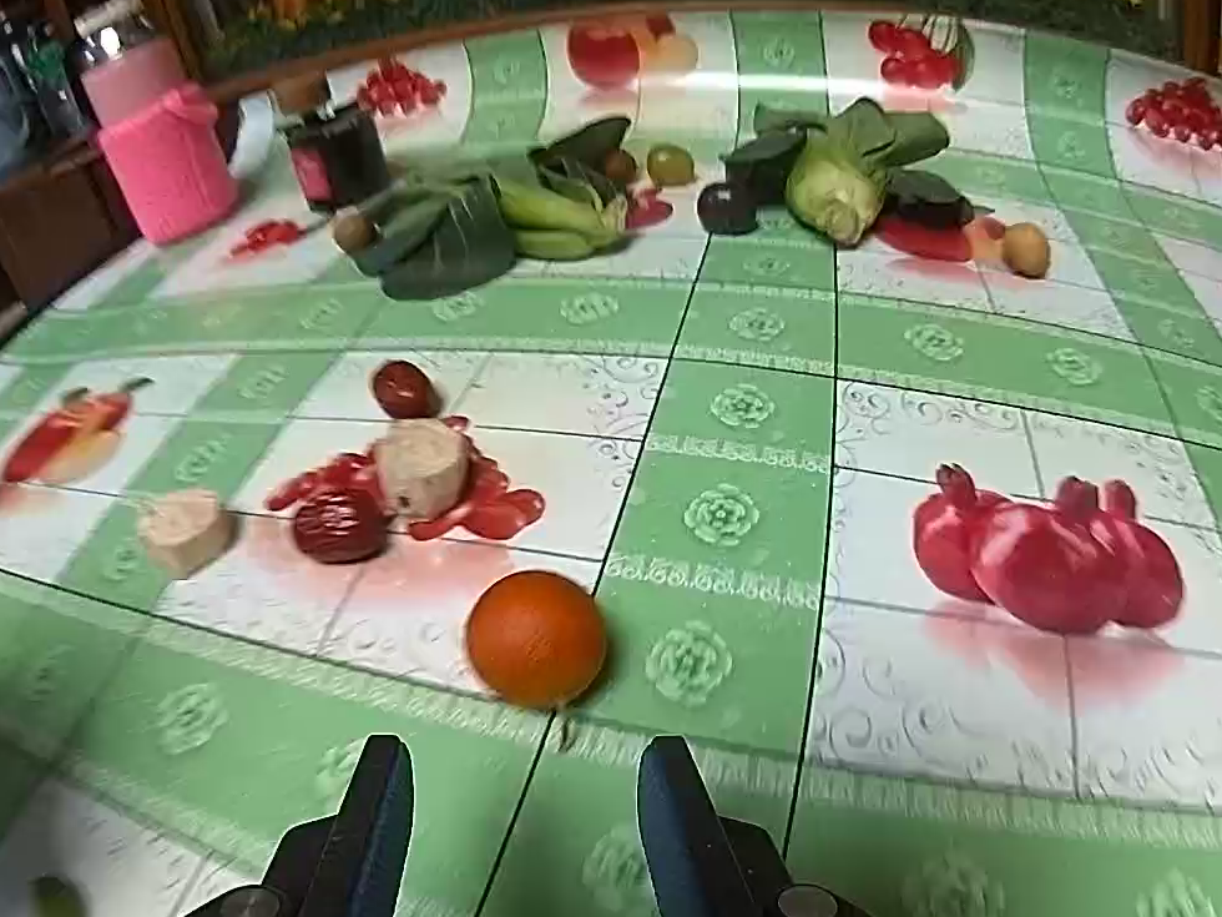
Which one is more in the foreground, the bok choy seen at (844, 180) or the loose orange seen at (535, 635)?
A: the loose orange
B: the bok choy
A
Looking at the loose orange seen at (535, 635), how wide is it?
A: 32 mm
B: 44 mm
A
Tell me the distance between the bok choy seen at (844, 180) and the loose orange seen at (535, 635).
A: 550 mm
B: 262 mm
B
